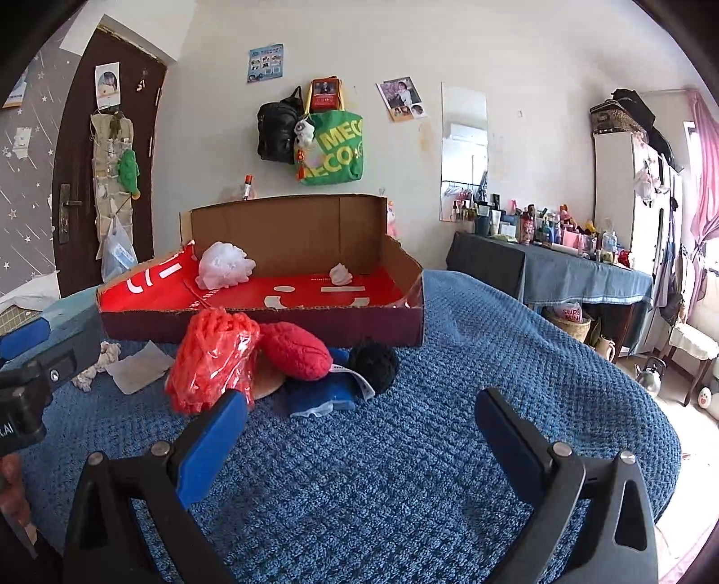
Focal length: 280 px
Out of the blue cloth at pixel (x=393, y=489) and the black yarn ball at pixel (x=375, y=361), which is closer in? The blue cloth sits closer.
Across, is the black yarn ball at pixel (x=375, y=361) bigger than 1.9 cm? Yes.
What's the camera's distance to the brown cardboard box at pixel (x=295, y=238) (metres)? The camera is 0.451 m from the brown cardboard box at pixel (x=295, y=238).
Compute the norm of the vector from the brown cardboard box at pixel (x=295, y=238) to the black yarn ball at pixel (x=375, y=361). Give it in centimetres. 33.6 cm
